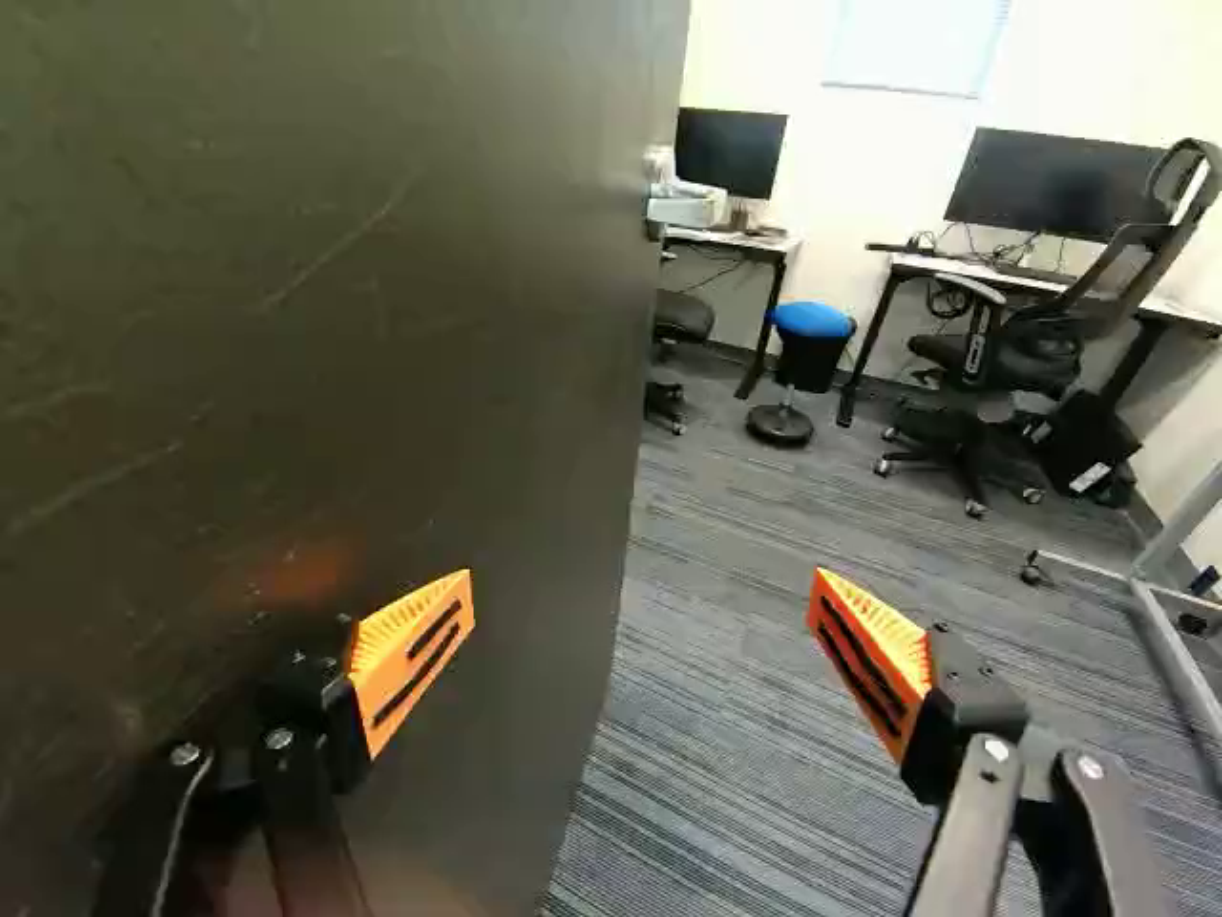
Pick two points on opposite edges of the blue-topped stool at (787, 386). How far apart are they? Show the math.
Real span ~ 60.4 cm
Edge pixels: (765, 441), (821, 305)
Span in the image = sqrt((821 - 765)**2 + (441 - 305)**2) = 147 px
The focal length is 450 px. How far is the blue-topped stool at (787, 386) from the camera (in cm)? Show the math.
Distance from the camera = focal length * real span / span in the image = 450 * 60.4 / 147 = 184.9 cm
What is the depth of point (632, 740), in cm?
97.7
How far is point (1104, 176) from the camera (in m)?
1.756
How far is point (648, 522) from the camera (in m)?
1.583
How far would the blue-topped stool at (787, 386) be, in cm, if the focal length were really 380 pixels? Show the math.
Distance from the camera = focal length * real span / span in the image = 380 * 60.4 / 147 = 156.1 cm
